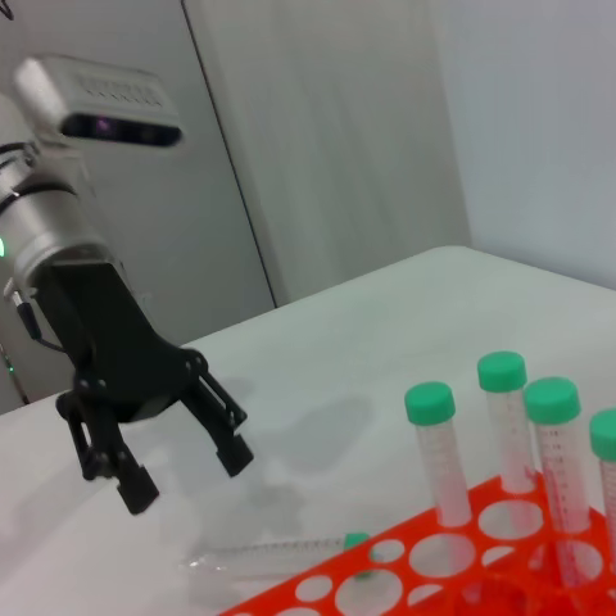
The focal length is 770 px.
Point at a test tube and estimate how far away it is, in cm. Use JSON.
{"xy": [429, 401], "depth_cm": 33.8}
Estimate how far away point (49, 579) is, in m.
0.50
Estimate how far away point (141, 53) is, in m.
2.19
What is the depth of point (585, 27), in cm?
65.2
